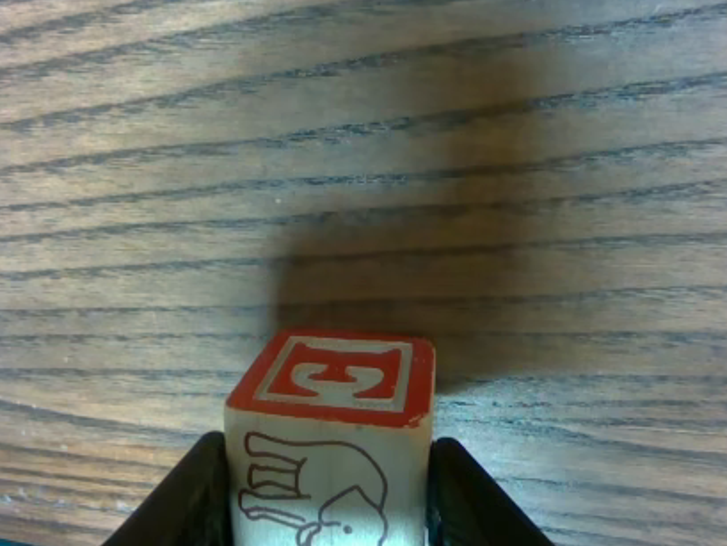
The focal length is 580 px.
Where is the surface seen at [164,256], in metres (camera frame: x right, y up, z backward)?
(-0.038, 0.003, -0.109)

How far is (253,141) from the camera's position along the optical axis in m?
0.099

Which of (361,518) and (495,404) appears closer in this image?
(361,518)

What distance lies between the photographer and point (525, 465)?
0.369 feet

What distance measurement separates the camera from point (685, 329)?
3.90 inches

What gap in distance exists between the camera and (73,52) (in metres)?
0.099

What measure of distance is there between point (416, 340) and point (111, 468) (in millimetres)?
78

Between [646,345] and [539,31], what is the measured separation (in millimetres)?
56

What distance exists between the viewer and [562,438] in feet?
0.359

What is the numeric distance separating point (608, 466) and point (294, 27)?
9.7 cm

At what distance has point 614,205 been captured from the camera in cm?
9.4

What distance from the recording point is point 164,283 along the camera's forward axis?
0.111 meters

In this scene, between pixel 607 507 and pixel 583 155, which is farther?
pixel 607 507

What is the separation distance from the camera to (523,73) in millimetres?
90

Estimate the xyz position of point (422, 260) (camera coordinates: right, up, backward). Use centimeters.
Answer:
(1.0, 0.2, -10.2)

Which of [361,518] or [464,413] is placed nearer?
[361,518]

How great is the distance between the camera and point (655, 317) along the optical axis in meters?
0.099

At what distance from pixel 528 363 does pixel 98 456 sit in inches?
3.75

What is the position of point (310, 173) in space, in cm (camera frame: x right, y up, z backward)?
(-0.9, 1.7, -10.0)
